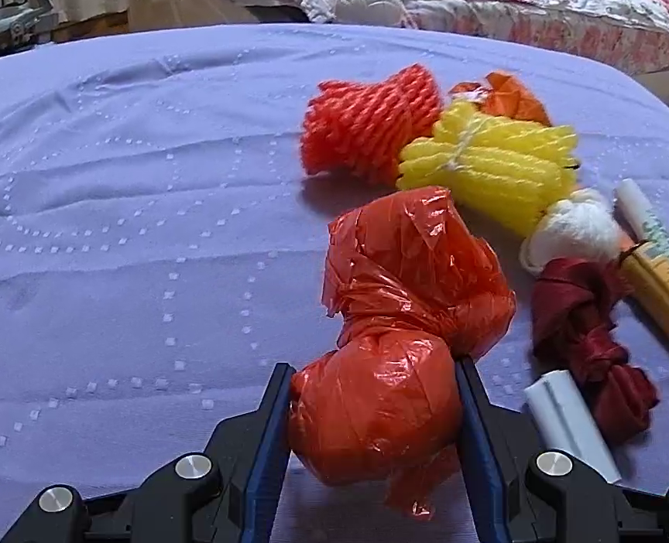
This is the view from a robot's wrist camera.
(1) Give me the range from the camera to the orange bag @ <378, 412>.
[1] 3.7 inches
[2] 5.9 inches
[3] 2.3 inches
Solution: [1]
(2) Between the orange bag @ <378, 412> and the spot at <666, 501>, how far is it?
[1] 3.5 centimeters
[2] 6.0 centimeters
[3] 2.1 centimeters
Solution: [2]
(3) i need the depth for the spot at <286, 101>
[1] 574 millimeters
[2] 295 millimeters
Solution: [2]
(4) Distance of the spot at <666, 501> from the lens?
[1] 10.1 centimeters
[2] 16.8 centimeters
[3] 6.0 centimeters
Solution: [3]
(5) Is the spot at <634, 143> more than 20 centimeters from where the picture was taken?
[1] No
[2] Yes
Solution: [2]
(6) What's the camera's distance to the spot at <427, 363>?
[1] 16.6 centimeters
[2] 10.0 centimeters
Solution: [2]
